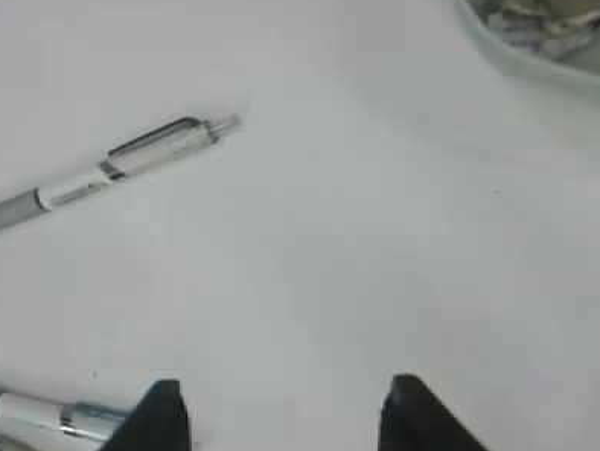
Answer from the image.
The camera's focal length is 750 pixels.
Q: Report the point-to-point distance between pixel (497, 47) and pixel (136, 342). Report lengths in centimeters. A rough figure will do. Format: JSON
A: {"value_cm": 20}
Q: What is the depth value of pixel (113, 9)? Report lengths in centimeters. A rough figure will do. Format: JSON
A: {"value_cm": 33}
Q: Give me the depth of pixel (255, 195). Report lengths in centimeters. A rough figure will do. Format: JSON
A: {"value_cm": 32}
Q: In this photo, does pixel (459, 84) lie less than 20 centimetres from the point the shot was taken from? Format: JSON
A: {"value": false}
